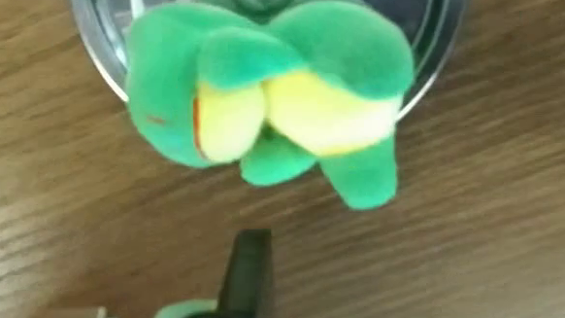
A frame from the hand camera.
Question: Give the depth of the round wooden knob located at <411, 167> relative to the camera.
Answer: round wooden knob not visible

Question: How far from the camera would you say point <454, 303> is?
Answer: about 7.7 inches

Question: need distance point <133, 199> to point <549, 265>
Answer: about 4.5 inches

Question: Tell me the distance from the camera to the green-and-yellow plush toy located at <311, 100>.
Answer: about 5.4 inches

